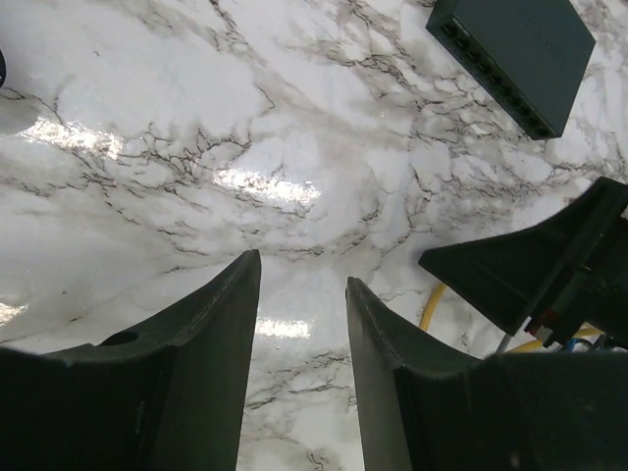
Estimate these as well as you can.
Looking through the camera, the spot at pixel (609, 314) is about 20.6 cm away.
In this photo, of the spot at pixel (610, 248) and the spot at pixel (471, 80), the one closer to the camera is the spot at pixel (610, 248).
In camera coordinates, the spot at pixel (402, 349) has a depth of 7.9 cm.
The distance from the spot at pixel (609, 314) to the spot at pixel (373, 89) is 19.4 cm.
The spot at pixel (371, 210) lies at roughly 27.0 cm from the camera.
